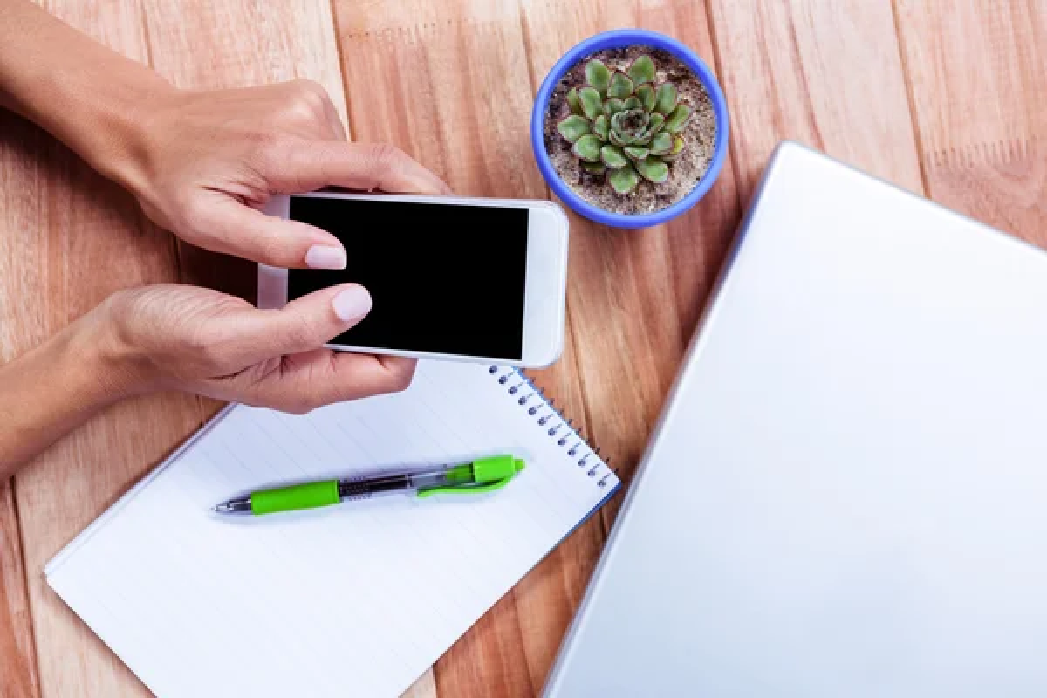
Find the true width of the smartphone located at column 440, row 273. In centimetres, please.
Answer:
6.3
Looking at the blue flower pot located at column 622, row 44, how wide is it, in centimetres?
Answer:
8.2
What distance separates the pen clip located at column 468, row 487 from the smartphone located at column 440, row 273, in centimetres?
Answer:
11.3
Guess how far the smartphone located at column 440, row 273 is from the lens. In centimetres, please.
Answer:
47.9
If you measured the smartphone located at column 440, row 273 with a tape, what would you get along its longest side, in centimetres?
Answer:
12.1
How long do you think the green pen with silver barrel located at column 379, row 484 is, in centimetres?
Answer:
14.0
